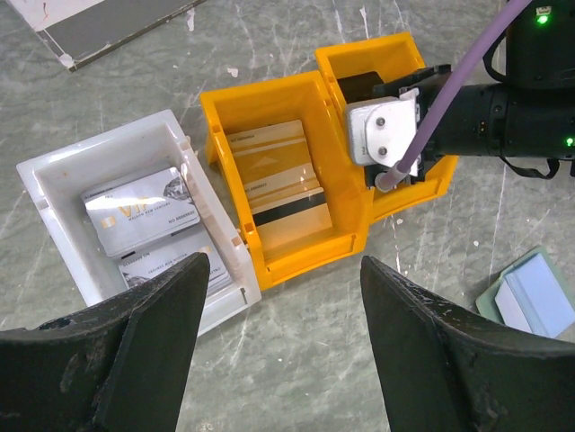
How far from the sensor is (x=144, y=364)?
83mm

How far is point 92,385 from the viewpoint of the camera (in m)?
0.06

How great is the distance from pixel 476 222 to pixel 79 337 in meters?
0.48

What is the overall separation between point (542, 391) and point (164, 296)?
0.08 metres

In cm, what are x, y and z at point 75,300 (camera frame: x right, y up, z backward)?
(-19.0, -7.4, -31.4)

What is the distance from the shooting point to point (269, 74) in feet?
1.35

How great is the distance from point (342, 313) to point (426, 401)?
1.020ft

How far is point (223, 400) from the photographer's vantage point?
332 mm

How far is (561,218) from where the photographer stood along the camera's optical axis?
0.49m

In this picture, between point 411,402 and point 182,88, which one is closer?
point 411,402

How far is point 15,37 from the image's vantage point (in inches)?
13.46

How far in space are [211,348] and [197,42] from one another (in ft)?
1.08

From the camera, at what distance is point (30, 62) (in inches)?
13.43

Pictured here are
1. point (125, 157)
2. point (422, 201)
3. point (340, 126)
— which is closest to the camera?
point (125, 157)

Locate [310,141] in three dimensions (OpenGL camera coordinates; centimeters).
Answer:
(2.6, 8.2, -37.9)

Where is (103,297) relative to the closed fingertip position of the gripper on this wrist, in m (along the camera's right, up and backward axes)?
(-0.137, -0.040, -0.109)

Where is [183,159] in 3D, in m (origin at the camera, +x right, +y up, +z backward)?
(-0.084, 0.048, -0.287)

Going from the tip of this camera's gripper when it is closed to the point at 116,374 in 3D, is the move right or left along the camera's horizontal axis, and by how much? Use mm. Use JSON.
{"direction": "left", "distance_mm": 35}

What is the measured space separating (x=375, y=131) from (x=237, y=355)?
245mm

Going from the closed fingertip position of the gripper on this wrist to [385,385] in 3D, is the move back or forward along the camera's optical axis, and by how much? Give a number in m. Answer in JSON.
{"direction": "back", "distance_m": 0.041}

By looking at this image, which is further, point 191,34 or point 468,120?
point 191,34

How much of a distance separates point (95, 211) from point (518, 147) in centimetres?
34.4

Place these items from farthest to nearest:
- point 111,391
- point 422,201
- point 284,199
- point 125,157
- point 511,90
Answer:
point 422,201 → point 284,199 → point 125,157 → point 511,90 → point 111,391

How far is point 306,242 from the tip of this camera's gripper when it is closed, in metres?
0.22

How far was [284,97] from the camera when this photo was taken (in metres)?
0.34

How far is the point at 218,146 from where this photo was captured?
0.30 m

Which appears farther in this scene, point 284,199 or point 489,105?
point 284,199
